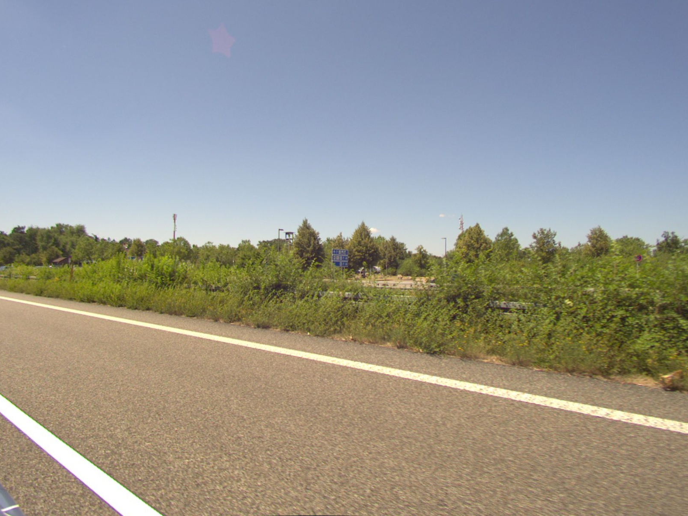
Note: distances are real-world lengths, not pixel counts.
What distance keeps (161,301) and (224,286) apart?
78.1 inches

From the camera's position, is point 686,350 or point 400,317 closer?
point 686,350

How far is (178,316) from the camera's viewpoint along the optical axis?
11568 millimetres

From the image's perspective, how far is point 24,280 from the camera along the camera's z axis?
77.3 ft

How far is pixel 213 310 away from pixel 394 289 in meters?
5.24

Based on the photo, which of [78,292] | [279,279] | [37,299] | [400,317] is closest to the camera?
[400,317]

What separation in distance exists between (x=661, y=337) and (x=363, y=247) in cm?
5961

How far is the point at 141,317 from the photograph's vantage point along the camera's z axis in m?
11.5

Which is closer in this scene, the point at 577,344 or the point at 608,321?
the point at 577,344

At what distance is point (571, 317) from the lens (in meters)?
6.84

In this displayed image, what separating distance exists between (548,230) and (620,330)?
43167 millimetres

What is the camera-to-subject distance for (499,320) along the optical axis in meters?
7.45

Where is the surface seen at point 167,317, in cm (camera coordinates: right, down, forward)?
(-488, 159, 1158)

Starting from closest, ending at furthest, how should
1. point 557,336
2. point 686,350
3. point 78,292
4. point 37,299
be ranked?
point 686,350, point 557,336, point 78,292, point 37,299

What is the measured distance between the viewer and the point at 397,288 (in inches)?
346

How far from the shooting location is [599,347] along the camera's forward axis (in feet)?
18.9

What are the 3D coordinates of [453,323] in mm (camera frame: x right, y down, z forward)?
(1883, 1102, 7600)

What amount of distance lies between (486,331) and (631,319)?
1.95 m

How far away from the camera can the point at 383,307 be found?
847cm

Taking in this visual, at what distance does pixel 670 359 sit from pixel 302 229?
60.3 metres

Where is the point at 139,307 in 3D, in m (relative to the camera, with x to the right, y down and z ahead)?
(-6.37, 1.51, 13.01)

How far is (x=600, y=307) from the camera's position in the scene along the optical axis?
659cm

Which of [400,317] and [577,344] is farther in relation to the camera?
[400,317]
